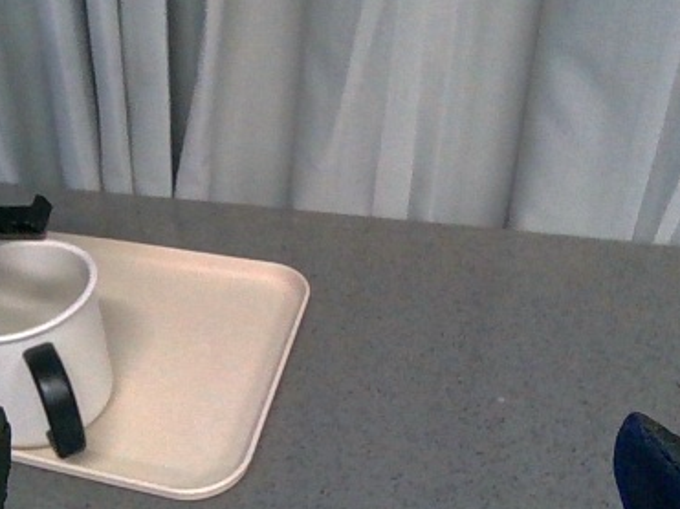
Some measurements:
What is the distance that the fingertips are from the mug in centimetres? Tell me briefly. My estimate: 30.4 cm.
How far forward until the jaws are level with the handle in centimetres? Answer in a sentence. The handle is 21.1 cm ahead.
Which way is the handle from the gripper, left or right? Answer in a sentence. For the handle, it's left.
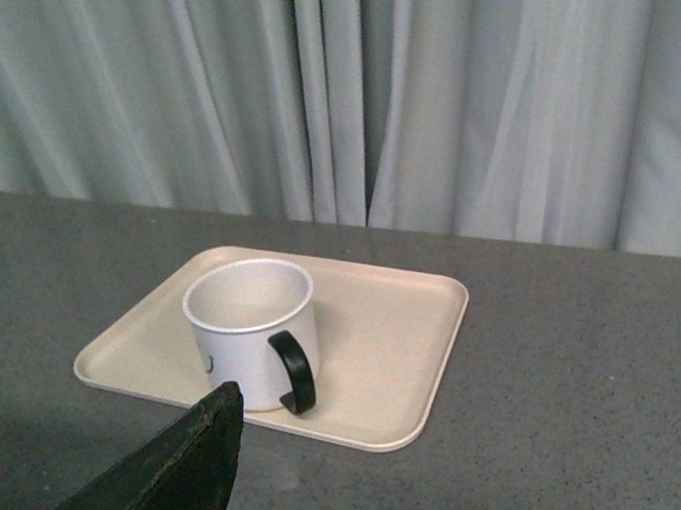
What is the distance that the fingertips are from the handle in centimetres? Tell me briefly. My estimate: 30.1 cm.
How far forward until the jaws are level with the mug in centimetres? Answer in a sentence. The mug is 30.7 cm ahead.
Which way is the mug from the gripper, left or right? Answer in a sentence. For the mug, it's left.
